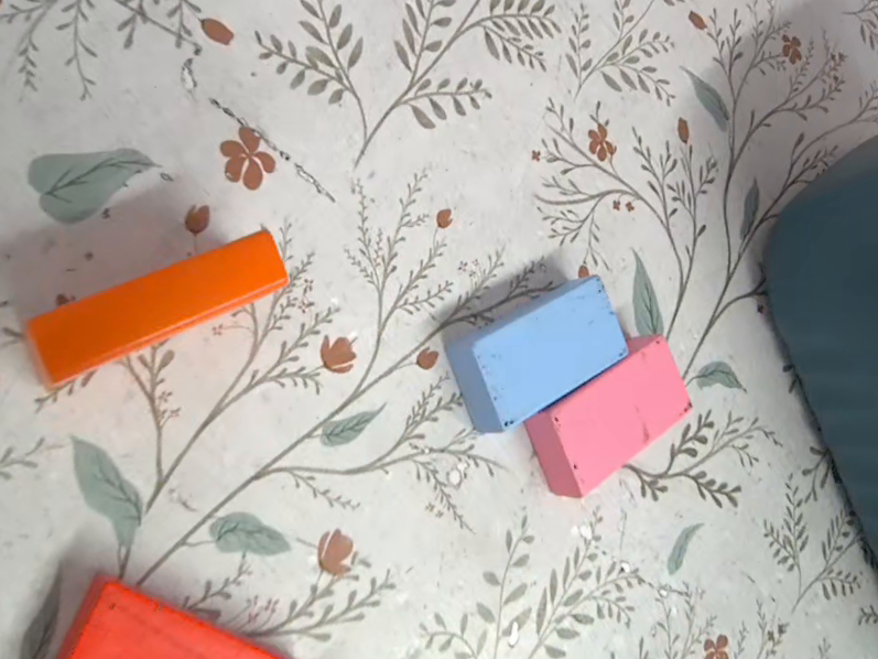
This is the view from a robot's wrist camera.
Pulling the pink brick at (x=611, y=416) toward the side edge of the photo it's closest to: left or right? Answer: right
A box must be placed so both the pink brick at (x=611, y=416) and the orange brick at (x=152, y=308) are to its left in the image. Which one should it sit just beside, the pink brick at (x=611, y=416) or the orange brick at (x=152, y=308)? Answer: the pink brick
